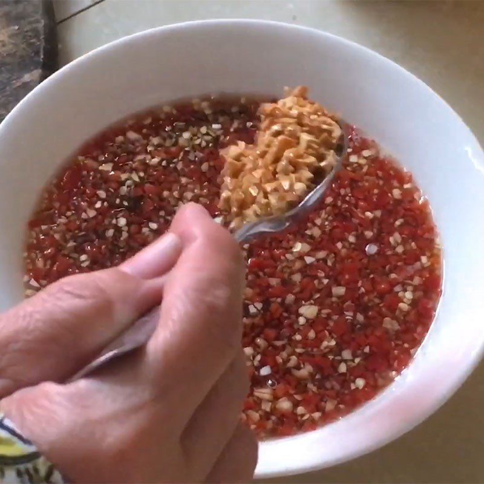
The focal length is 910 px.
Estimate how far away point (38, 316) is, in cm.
33.0
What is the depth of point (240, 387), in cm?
35.9
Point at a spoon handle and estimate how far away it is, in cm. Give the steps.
Position in the image: (130, 337)
Edge pixels: (68, 380), (244, 238)
Size in the image = sqrt((244 - 68)^2 + (380 - 238)^2) = 226 px
True size ≈ 8.1 cm
Depth = focal length * true size / size in the image = 910 * 8.1 / 226 = 32.6 cm
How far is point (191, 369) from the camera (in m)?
0.32
